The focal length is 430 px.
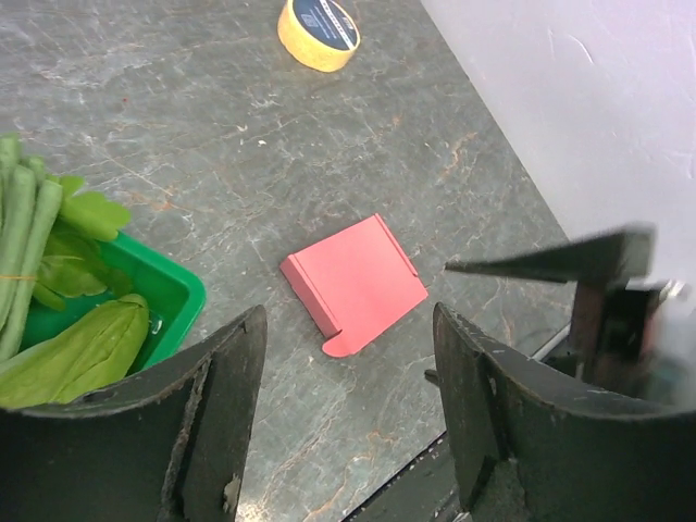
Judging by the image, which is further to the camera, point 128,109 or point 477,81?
point 477,81

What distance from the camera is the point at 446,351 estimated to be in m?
0.129

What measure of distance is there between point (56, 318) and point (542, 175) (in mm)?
755

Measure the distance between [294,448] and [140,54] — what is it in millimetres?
397

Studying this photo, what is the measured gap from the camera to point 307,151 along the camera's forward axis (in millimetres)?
484

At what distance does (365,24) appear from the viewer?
673mm

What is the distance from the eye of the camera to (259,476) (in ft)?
1.036

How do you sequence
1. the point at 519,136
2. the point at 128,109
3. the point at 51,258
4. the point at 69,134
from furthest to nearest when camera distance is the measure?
1. the point at 519,136
2. the point at 128,109
3. the point at 69,134
4. the point at 51,258

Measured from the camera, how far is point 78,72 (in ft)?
1.224

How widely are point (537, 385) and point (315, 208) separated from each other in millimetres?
394

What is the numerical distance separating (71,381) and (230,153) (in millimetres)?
267

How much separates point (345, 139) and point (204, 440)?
1.579ft

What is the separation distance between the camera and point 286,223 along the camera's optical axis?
0.427m

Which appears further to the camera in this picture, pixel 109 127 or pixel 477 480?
pixel 109 127

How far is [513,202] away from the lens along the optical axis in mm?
686

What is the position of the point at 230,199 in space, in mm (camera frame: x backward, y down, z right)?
(-403, -59, -118)

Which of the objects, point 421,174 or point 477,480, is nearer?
point 477,480

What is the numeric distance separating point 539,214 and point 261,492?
24.06 inches

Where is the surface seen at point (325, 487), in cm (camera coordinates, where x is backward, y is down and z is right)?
(-33.9, 18.1, -2.3)

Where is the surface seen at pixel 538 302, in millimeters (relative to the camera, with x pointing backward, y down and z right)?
(-606, 58, 263)

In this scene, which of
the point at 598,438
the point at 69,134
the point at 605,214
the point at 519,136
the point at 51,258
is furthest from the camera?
the point at 519,136

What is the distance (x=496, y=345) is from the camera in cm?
10.5

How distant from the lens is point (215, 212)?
389 millimetres
